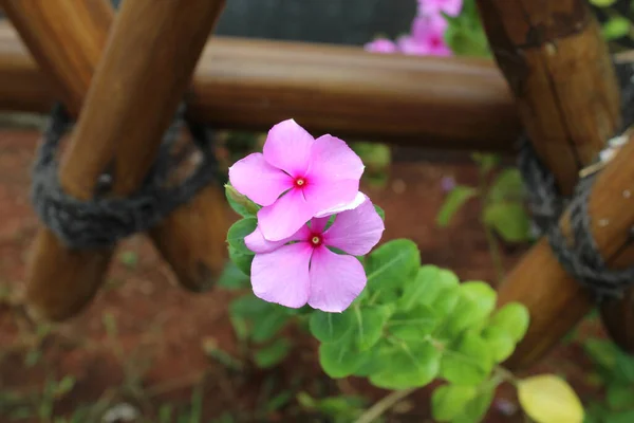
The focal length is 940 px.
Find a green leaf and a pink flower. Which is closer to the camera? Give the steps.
Green leaf: at (407, 366), depth: about 36.9 cm
Pink flower: at (315, 260), depth: about 28.5 cm
Compare the depths: 28.5 < 36.9
Closer: pink flower
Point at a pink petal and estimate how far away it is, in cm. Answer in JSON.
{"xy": [334, 280], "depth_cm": 28.4}
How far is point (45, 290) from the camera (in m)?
0.489
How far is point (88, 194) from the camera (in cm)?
44.2
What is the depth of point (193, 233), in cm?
48.2
